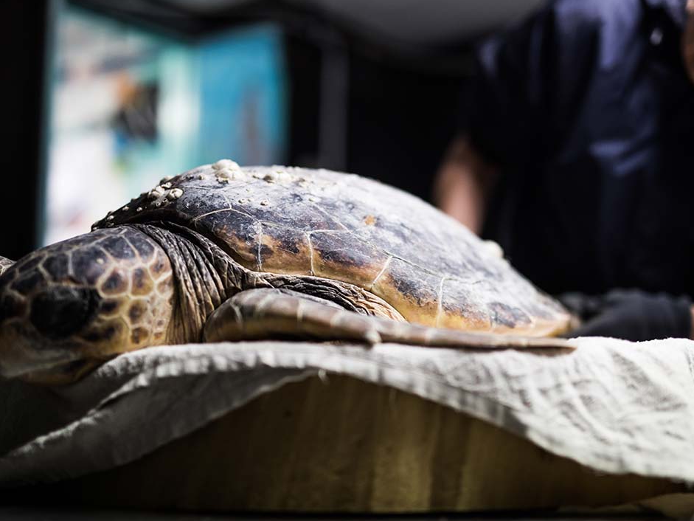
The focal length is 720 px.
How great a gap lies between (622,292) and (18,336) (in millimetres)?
1227

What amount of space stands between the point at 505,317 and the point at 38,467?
20.8 inches

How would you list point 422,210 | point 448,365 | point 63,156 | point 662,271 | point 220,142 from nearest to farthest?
point 448,365 → point 422,210 → point 662,271 → point 63,156 → point 220,142

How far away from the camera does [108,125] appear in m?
2.12

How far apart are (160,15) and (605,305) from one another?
1520 mm

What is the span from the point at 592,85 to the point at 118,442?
1.37m

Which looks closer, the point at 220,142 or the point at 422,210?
the point at 422,210

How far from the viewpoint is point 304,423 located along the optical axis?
1.92ft

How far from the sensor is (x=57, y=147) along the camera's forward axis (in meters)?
1.91

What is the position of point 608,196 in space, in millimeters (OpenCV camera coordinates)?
(578, -141, 1561)

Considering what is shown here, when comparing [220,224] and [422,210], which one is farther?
[422,210]

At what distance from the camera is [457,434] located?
22.9 inches

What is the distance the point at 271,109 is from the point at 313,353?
1.99 metres

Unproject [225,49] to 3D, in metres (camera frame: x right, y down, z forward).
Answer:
(-0.39, -0.68, 2.33)

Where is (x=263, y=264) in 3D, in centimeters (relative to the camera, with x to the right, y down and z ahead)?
(-9, 0, 75)

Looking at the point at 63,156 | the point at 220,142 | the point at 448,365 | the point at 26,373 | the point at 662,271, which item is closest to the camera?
the point at 448,365

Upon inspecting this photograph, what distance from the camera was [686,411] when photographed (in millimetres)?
576

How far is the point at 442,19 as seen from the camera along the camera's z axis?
2325 mm

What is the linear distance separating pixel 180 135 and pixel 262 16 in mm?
468

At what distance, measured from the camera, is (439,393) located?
1.82 feet

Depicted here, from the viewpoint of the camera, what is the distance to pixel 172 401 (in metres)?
0.60

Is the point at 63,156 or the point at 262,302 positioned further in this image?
the point at 63,156

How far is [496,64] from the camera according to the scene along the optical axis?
1.81 m
